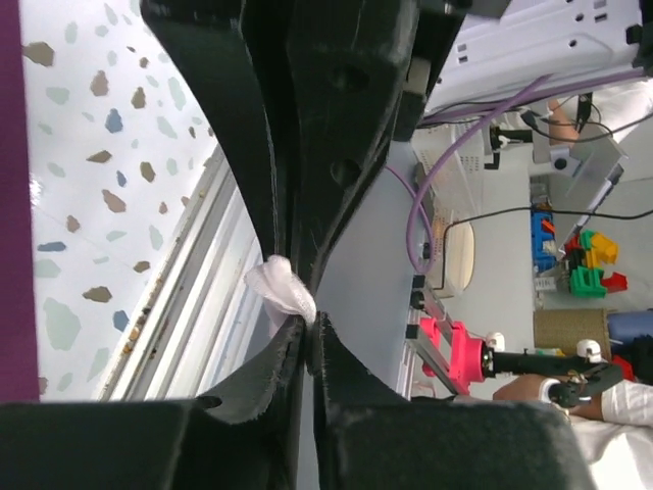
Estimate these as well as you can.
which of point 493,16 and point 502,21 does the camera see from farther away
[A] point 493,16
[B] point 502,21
B
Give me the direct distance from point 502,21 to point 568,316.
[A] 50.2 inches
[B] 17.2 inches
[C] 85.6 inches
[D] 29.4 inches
C
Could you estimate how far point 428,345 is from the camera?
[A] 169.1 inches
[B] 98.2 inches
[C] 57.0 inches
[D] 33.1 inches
D
